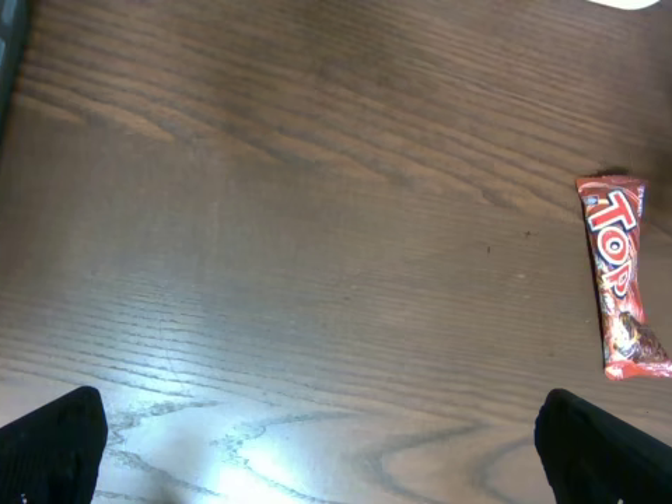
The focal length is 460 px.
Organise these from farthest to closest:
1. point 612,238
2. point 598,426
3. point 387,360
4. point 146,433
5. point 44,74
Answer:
point 612,238 → point 387,360 → point 146,433 → point 44,74 → point 598,426

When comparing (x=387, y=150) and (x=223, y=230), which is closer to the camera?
(x=223, y=230)

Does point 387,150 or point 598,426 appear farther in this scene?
point 387,150

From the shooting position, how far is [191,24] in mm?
314

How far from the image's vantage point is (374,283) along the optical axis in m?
0.358

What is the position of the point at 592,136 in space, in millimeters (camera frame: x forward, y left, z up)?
(398, -221, 99)

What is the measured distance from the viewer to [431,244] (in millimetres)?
367

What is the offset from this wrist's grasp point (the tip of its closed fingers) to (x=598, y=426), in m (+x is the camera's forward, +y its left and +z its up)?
(-0.017, -0.049, 0.004)

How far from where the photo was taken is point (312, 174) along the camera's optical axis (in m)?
0.341

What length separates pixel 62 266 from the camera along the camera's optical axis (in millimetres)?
303

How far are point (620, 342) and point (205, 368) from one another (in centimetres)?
35.5

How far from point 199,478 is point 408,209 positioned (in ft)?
0.847

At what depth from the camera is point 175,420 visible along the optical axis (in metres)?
0.327

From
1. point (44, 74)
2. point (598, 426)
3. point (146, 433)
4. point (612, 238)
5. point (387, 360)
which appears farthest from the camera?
point (612, 238)

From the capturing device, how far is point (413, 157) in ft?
1.180

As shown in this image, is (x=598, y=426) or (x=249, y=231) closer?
(x=598, y=426)

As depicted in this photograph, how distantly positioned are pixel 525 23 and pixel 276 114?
0.728ft

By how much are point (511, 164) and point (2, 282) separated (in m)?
0.391

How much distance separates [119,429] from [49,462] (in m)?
0.276

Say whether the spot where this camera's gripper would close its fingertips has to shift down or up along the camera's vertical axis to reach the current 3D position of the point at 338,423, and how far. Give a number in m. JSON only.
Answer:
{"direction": "down", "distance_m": 0.101}

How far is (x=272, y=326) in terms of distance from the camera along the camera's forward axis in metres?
0.340

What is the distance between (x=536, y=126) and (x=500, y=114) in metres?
0.035

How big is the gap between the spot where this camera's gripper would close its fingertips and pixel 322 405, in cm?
27.2

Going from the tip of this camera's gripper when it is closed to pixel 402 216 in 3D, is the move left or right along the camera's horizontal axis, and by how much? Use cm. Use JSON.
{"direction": "right", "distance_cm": 5.7}

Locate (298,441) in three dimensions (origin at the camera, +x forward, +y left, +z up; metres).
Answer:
(0.350, 0.029, -0.147)

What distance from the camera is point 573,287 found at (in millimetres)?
401

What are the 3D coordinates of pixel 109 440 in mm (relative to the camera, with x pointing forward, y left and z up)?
(316, 162, -135)
